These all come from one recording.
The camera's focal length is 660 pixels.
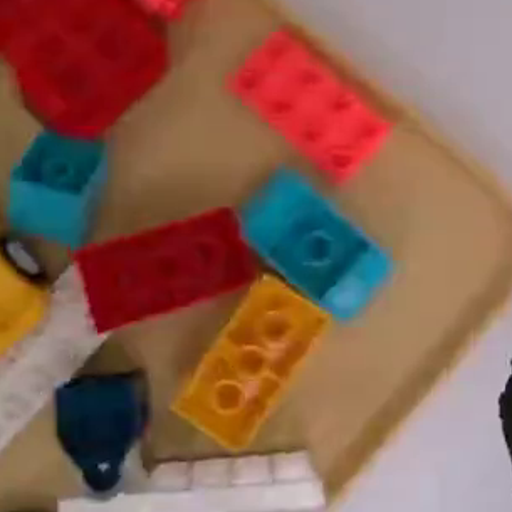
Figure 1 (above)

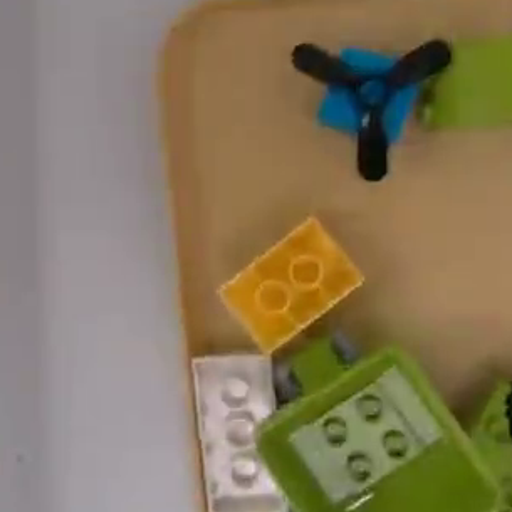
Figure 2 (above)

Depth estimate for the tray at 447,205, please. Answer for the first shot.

roughly 27.5 centimeters

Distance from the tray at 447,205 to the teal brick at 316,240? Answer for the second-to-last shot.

roughly 6.2 centimeters

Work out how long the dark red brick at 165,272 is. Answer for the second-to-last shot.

roughly 6.4 centimeters

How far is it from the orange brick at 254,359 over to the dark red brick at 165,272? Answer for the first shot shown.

roughly 4.9 centimeters

